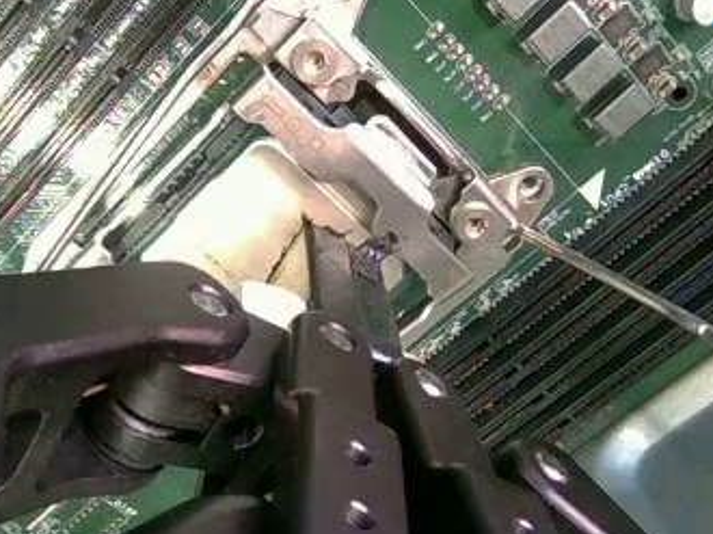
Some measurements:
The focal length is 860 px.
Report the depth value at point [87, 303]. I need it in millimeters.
97 mm
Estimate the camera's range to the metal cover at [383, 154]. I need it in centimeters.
16.1 cm
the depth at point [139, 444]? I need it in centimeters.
10.5 cm
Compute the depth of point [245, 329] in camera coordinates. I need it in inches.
4.5 in
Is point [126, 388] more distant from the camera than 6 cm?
yes
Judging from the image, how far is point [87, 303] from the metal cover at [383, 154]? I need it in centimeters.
7.7 cm
